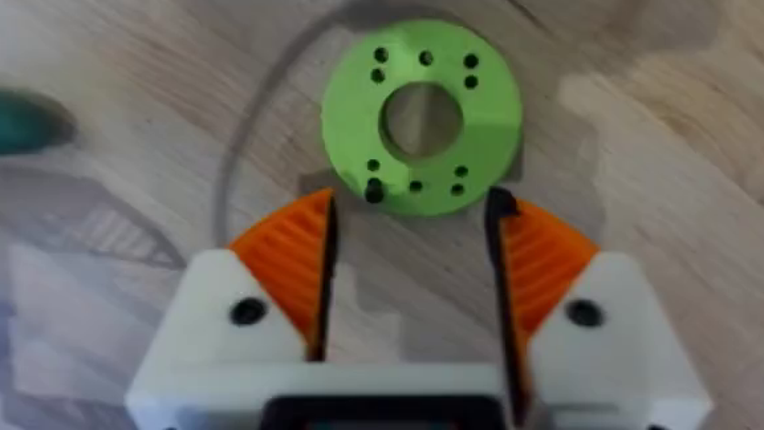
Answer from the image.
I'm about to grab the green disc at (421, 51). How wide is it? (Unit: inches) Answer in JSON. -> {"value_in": 3.4}
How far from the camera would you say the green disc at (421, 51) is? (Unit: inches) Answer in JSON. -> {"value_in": 8.0}
